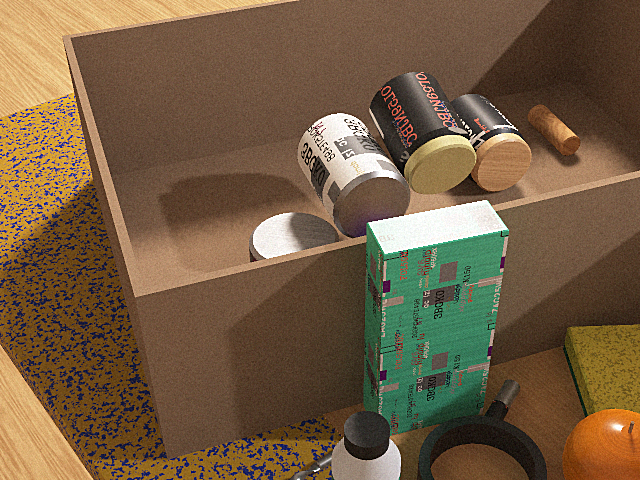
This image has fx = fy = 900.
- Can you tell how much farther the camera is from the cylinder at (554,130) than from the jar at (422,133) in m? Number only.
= 0.214
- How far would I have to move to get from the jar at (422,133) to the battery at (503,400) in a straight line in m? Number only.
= 0.238
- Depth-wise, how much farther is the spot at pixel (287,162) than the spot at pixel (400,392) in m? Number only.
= 0.324
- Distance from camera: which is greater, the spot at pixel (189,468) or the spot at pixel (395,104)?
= spot at pixel (395,104)
